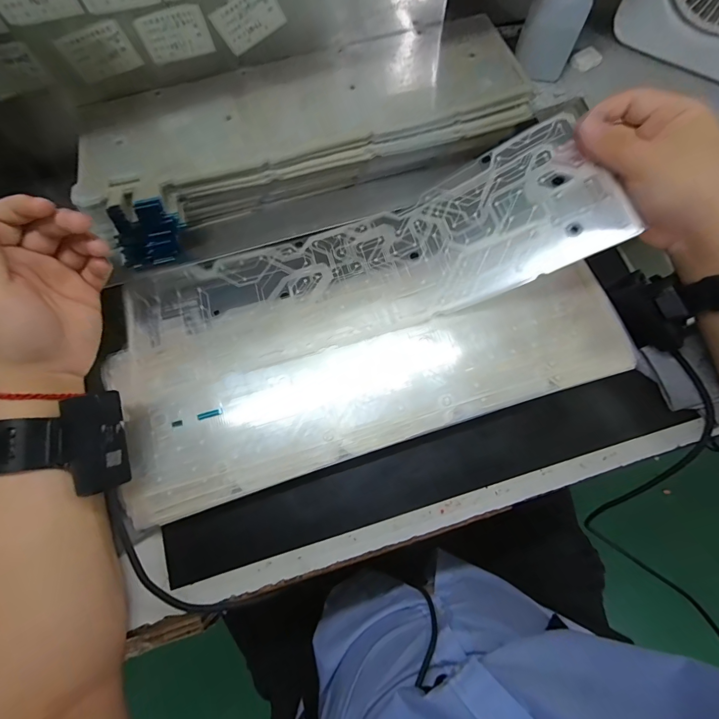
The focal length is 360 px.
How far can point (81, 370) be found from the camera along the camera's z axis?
0.968 ft

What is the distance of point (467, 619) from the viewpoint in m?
0.366

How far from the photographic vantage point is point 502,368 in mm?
308

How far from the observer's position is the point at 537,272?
11.57 inches

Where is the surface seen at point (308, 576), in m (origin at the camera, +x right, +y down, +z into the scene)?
(-0.041, 0.175, 0.292)

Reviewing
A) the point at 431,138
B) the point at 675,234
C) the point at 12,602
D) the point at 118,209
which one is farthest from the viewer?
the point at 431,138

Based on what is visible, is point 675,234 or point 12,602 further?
point 675,234

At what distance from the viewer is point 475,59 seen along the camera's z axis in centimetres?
36.5

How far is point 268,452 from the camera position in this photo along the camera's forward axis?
0.294m

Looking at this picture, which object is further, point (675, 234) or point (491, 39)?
point (491, 39)

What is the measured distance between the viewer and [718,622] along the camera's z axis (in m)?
0.427

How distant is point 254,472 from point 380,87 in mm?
432

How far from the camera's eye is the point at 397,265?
335mm

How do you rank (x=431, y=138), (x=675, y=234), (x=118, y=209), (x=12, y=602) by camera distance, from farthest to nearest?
(x=431, y=138) → (x=118, y=209) → (x=675, y=234) → (x=12, y=602)

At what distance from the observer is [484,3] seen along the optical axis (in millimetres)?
482

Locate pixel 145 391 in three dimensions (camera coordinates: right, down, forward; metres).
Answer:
(-0.181, 0.027, 0.307)

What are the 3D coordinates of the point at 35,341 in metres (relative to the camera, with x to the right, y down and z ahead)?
(-0.235, -0.013, 0.263)

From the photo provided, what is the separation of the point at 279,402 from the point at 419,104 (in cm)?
39.3

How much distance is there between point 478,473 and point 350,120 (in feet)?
1.347

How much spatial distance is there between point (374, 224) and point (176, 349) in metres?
0.216

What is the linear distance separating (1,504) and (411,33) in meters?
0.546

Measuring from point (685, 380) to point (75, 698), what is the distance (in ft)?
1.708

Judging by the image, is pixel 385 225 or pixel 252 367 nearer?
pixel 252 367
